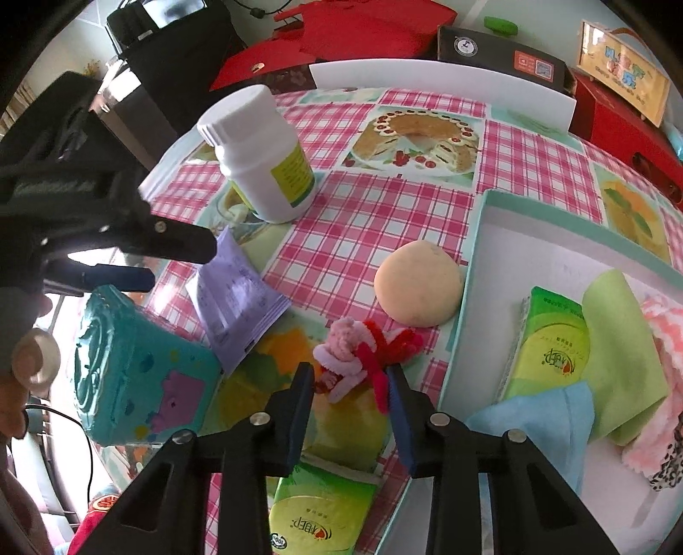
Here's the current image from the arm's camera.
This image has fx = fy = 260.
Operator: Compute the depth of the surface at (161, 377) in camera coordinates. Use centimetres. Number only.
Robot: 10.4
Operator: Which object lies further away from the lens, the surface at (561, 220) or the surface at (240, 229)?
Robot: surface at (240, 229)
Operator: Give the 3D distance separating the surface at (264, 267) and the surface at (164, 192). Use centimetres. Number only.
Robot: 23.8
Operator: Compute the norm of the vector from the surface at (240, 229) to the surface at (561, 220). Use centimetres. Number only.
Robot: 24.2
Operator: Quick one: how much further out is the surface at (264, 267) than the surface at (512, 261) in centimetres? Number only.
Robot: 4.4
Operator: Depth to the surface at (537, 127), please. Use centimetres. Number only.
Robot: 17.9
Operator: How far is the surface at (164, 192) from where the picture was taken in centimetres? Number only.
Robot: 26.8
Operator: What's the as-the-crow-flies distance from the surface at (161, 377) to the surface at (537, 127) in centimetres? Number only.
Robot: 38.4
